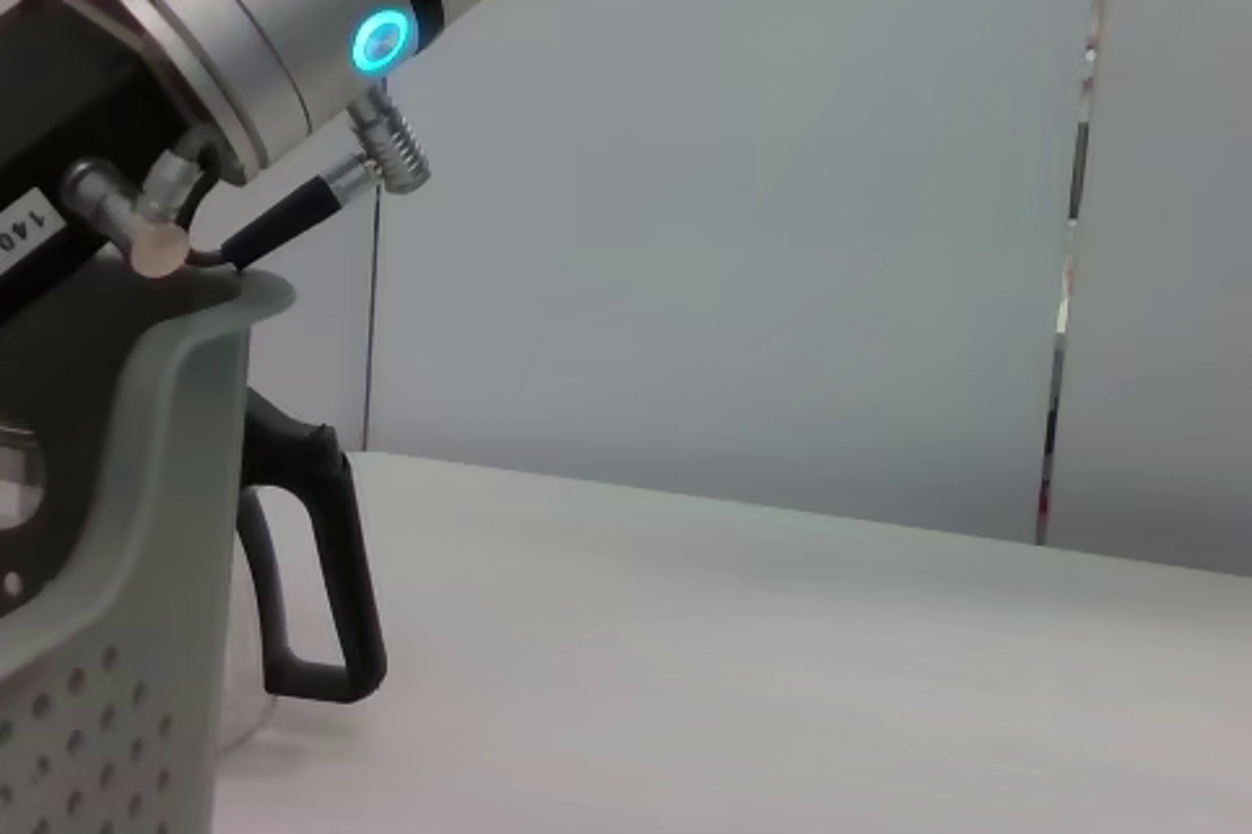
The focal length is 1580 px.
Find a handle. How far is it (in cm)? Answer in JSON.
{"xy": [289, 455], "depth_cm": 50.9}
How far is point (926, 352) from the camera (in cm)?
86.6
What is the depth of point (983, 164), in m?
0.851
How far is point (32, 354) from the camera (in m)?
0.341
